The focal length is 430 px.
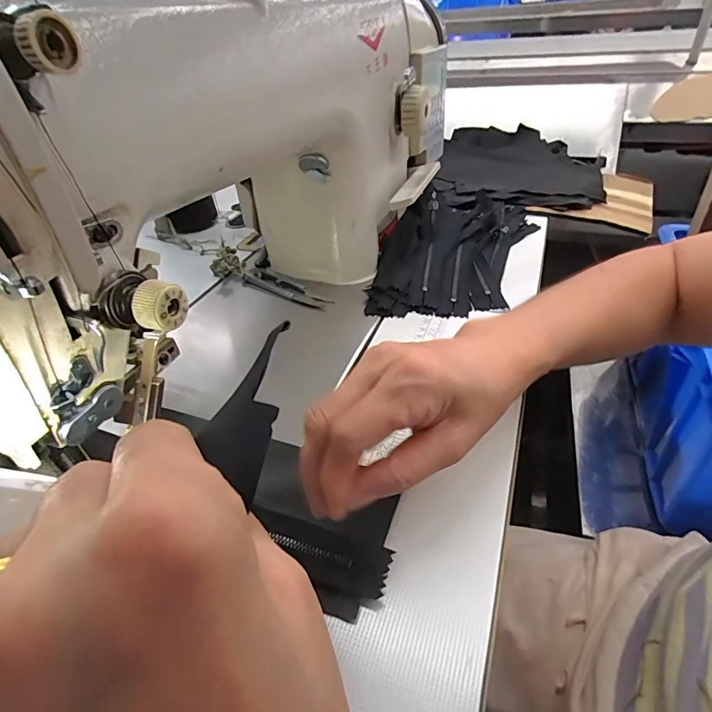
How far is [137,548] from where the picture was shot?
0.212ft

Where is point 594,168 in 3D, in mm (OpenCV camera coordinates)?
(312, -245, 568)

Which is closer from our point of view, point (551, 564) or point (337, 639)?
point (337, 639)

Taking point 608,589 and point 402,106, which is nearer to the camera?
point 608,589

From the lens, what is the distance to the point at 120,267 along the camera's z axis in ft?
0.584

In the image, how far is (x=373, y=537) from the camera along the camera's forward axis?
0.723ft

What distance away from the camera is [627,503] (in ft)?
1.691

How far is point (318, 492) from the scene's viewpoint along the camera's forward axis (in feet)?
0.616

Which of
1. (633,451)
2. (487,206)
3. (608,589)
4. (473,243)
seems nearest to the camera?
(608,589)

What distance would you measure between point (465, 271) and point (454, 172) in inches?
9.06

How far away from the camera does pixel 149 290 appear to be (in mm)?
169

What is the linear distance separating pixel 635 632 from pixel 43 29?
0.406 metres

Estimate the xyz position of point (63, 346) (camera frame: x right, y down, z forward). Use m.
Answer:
(-0.116, -0.004, 0.173)

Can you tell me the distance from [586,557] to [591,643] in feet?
0.238

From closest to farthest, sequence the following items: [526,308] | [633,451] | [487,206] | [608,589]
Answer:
[526,308] → [608,589] → [487,206] → [633,451]

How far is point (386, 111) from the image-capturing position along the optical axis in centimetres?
38.3

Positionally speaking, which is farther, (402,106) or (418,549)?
(402,106)

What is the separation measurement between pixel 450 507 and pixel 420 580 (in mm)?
42

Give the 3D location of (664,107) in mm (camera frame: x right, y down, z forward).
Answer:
(599, -482, 842)

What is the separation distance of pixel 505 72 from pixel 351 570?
1040 mm

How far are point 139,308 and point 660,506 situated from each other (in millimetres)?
560

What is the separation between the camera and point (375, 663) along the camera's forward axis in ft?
0.601

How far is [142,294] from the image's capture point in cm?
16.8
